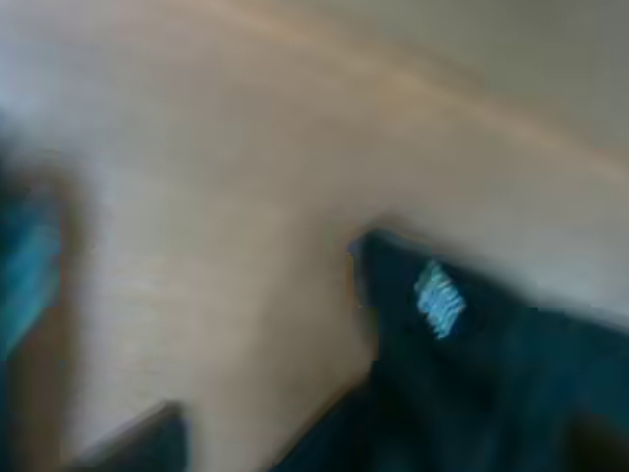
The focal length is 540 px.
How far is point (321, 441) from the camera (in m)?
0.27
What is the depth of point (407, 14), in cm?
26.1
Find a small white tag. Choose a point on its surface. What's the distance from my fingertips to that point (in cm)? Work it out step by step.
Where the fingertips would meet: at (373, 426), depth: about 9.5 cm
Small white tag: at (438, 296), depth: about 30.6 cm
Forward = object depth - fingertip depth = 30.6 - 9.5 = 21.1 cm
Right of the fingertips: about 3.5 cm
Down from the fingertips: about 0.1 cm
Total distance = sqrt(forward^2 + right^2 + down^2) = sqrt(21.1^2 + 3.5^2 + 0.1^2) = 21.4 cm
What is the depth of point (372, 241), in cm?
29.2
